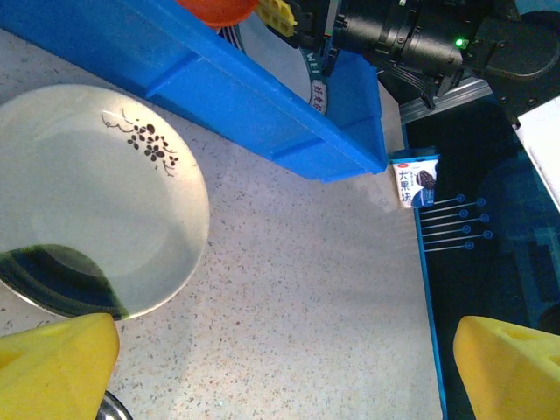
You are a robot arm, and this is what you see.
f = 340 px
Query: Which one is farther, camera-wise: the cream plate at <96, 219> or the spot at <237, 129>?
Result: spot at <237, 129>
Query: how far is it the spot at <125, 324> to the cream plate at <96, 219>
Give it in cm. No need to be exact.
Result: 7
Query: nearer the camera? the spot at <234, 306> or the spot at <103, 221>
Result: spot at <103, 221>
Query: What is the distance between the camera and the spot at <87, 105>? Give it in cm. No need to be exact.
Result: 22
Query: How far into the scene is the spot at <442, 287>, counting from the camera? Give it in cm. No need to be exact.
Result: 76
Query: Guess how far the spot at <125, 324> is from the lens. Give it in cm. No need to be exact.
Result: 22
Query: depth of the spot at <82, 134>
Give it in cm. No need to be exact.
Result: 23
